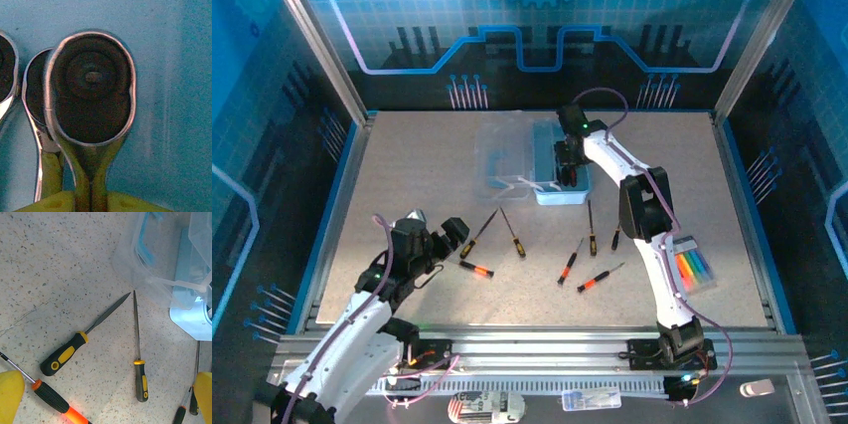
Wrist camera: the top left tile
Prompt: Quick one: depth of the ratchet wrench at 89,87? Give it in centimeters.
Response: It's about 7.7 centimeters away.

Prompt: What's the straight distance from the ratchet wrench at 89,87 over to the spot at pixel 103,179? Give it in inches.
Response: Best guess: 1.2 inches.

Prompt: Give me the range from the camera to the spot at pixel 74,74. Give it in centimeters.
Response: Roughly 7.7 centimeters from the viewpoint.

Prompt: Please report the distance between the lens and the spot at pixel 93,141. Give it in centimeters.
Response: Its depth is about 7.8 centimeters.

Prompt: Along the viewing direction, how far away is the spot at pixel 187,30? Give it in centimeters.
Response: Roughly 10.5 centimeters.

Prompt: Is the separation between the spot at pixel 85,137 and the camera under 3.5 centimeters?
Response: No

